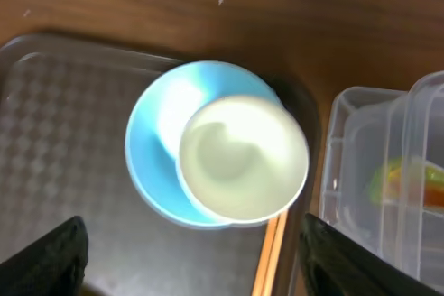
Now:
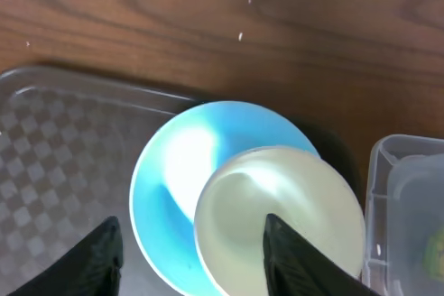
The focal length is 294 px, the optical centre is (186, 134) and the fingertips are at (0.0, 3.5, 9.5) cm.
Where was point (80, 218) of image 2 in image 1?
[86, 166]
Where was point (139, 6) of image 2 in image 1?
out of view
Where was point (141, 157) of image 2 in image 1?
[133, 111]
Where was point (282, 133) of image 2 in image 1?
[253, 88]
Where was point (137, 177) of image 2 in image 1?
[131, 127]
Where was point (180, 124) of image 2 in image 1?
[165, 82]
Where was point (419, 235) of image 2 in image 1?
[366, 170]
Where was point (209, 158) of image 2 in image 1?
[192, 110]
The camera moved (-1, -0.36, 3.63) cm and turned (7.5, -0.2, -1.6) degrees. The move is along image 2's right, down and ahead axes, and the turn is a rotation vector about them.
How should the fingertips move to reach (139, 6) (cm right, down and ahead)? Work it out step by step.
In image 1: out of view, so can't triangulate
Depth by eye ≈ 25.5 cm
Right of the camera = (x - centre x) * depth / focal length = (139 - 186) * 25.5 / 294 = -4.1 cm
Down from the camera = (y - centre y) * depth / focal length = (6 - 134) * 25.5 / 294 = -11.1 cm
Offset = (right, down, depth) - fingertips = (-4.1, -11.1, 25.5) - (0.0, 3.5, 9.5) = (-4.1, -14.6, 16.0) cm
Between the fingers? no
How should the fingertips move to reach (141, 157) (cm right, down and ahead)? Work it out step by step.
In image 1: (133, 111)
Lens distortion: small
With the camera's turn undone = (133, 111) rotated by (-7.5, 0.2, 1.6) degrees = (134, 148)
Parallax in y = 148 - 157 = -9 px, too small to triangulate
Depth by eye ≈ 17.6 cm
Right of the camera = (x - centre x) * depth / focal length = (141 - 186) * 17.6 / 294 = -2.7 cm
Down from the camera = (y - centre y) * depth / focal length = (157 - 134) * 17.6 / 294 = 1.4 cm
Offset = (right, down, depth) - fingertips = (-2.7, 1.4, 17.6) - (0.0, 3.5, 9.5) = (-2.7, -2.1, 8.1) cm
Between the fingers? no
